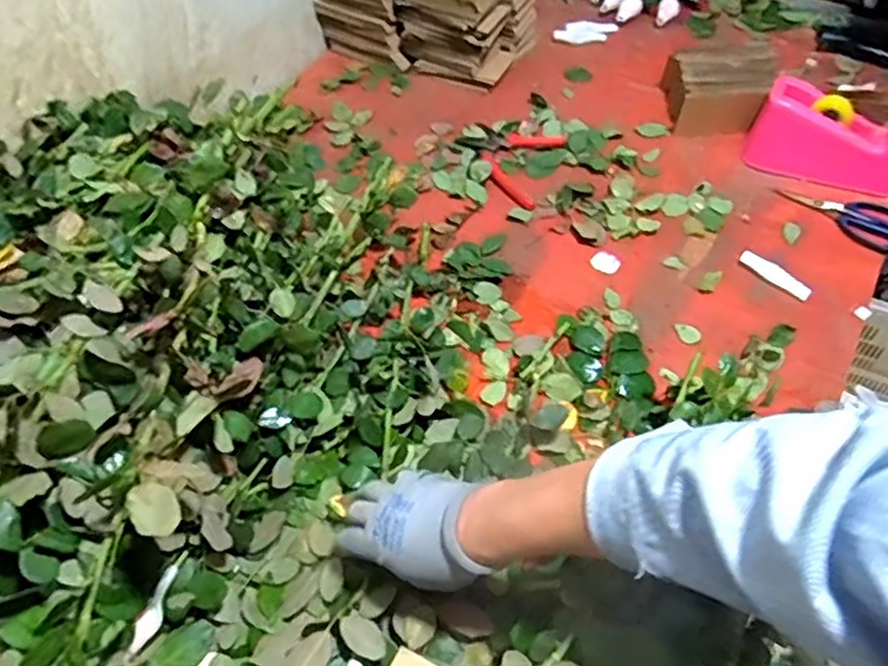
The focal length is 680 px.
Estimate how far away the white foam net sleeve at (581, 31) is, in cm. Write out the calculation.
Edge pixels: (552, 34), (618, 28)
Physical size ≈ 11.7 cm
Size in the image = √((618 − 552)² + (34 − 28)²) = 66 px
Depth = focal length × physical size / size in the image = 680 × 11.7 / 66 = 120.5 cm
